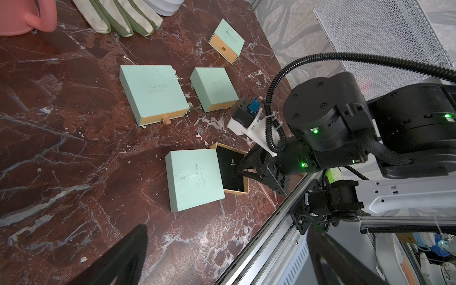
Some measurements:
How far is the marble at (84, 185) from the closed-fingertip point along each camera axis (x right, y down, z forward)? Report x, y, z in inches, measured from the fingertips. -> (-7.8, 0.2, 5.0)
